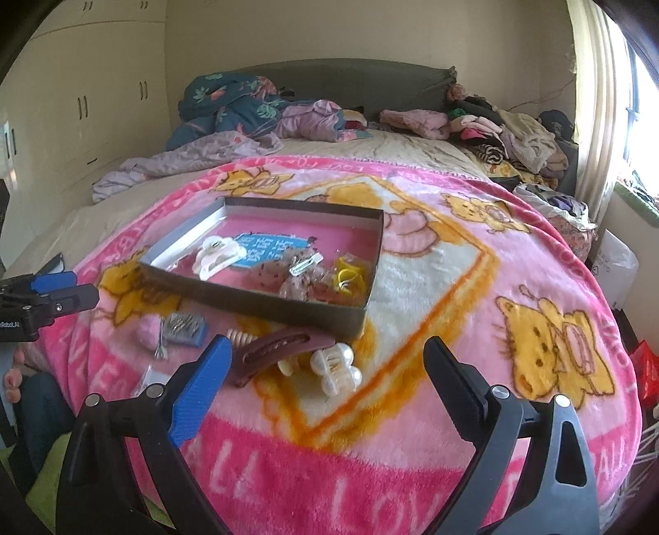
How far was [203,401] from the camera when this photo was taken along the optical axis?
0.079 metres

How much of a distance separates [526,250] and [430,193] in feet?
0.911

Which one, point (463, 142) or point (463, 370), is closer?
point (463, 370)

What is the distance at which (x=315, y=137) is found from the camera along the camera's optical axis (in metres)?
1.190

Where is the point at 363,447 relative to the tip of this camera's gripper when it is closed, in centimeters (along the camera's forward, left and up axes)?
(3.3, -2.8, -10.2)

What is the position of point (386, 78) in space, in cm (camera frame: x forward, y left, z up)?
(154.1, -46.9, 152.2)

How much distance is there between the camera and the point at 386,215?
459 mm

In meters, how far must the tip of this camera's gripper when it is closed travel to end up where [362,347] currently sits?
0.118

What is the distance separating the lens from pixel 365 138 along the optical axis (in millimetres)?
1259

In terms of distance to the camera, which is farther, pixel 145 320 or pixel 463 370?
pixel 145 320

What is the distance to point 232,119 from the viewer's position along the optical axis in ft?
3.603

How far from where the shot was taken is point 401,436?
16.7 cm

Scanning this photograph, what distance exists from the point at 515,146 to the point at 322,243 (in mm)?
1629

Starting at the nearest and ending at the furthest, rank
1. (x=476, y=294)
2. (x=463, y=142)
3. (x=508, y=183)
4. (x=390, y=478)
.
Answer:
(x=390, y=478), (x=476, y=294), (x=508, y=183), (x=463, y=142)

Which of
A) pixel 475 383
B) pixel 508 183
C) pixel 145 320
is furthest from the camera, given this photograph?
pixel 508 183

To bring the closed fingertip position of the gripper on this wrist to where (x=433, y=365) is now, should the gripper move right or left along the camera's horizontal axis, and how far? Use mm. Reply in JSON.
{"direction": "right", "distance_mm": 45}

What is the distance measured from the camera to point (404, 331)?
0.246m

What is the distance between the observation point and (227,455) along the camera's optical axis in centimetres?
15.5

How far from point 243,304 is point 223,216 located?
0.271m

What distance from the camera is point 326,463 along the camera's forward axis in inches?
6.05

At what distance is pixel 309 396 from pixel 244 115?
1385 millimetres

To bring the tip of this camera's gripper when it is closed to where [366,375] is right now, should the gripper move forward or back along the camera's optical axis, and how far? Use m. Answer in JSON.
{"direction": "forward", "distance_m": 0.086}

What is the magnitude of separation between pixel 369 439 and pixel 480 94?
2428 mm

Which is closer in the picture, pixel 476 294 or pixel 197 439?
pixel 197 439

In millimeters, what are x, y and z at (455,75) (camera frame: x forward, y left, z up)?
(1379, -1038, 1579)

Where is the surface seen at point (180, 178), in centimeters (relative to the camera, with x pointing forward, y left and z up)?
(80.2, 55.8, 35.2)

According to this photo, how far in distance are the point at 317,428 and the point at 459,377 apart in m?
0.147
